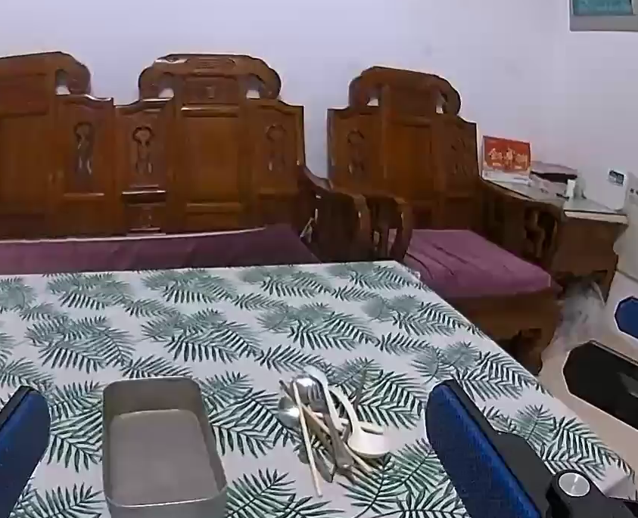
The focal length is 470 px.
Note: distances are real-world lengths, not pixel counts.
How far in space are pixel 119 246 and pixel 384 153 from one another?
3.514 ft

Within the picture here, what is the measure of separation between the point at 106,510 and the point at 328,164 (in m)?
1.593

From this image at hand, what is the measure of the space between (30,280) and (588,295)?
2096 millimetres

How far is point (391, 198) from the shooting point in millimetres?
1304

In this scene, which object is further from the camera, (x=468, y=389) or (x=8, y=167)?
(x=8, y=167)

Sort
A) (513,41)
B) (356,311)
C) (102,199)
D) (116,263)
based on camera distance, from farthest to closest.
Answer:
(513,41) → (102,199) → (116,263) → (356,311)

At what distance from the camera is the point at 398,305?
0.959 meters

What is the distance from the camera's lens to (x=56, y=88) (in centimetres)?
139.7

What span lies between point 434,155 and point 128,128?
4.022ft

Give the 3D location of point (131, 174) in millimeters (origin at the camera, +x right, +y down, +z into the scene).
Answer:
(-656, -303, 1528)

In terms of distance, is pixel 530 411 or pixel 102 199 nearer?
pixel 530 411

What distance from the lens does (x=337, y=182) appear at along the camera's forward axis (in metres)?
1.797

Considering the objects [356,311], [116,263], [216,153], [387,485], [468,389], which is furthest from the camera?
[216,153]

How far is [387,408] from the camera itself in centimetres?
63.4

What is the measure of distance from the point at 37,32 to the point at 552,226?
200.2 cm

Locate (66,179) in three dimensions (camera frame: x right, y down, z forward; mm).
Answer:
(-881, -285, 1449)

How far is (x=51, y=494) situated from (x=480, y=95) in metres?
2.142

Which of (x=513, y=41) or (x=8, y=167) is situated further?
(x=513, y=41)

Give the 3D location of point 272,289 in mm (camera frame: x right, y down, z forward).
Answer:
(-98, 64, 972)

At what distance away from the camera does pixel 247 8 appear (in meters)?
1.556

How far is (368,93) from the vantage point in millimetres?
1785

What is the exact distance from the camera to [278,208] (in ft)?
5.610

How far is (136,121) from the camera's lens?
1.516 m
